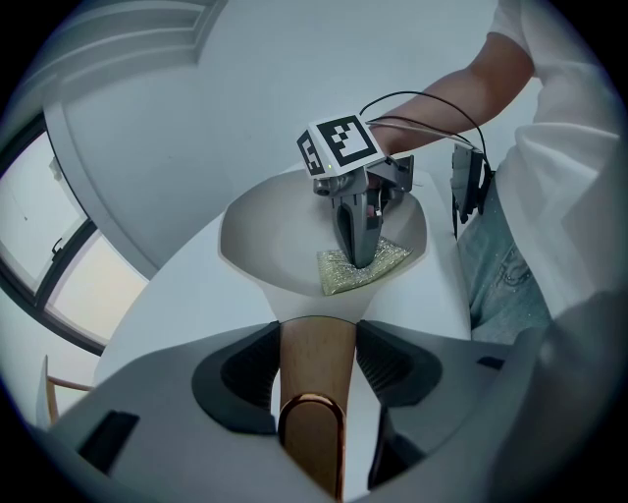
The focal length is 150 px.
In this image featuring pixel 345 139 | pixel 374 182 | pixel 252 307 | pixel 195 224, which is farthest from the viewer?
pixel 195 224

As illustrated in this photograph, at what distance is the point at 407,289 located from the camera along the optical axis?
206mm

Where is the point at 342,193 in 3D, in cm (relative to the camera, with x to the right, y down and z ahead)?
(3.6, -7.4, 18.5)

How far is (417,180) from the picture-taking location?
48.3 cm

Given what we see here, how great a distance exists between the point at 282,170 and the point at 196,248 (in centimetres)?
79.9

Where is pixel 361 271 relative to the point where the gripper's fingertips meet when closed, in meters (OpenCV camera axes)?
(0.055, -0.023, 0.085)

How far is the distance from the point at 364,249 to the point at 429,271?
0.477ft

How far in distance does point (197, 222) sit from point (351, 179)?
1.356m

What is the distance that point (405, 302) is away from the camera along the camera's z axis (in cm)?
19.2

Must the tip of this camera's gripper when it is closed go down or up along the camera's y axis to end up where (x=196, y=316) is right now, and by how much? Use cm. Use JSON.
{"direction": "down", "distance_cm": 5.9}

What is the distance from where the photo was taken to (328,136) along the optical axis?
0.410 feet

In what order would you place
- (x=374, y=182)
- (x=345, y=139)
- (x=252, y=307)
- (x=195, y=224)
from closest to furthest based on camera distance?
(x=345, y=139) → (x=374, y=182) → (x=252, y=307) → (x=195, y=224)

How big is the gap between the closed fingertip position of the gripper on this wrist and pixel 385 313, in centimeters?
12.1

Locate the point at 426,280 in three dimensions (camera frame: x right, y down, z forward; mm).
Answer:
(185, 52, 212)

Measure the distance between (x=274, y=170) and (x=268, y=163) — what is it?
0.063 meters

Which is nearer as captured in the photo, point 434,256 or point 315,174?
point 315,174

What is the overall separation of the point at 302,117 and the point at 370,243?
0.818 m

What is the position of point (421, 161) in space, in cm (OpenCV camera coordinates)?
(49.6, -41.2, 54.8)

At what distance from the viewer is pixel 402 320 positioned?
17.5 centimetres

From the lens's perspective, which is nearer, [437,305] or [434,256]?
[437,305]

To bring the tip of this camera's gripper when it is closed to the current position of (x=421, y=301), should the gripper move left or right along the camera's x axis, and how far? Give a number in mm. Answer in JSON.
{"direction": "right", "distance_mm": 152}

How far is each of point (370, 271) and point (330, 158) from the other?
0.144 m

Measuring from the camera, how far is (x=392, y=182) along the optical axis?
0.161 meters

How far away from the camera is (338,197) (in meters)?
0.200

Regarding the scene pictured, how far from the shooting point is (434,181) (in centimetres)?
57.6

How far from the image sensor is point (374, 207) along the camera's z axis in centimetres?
17.2

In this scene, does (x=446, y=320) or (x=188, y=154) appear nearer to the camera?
(x=446, y=320)
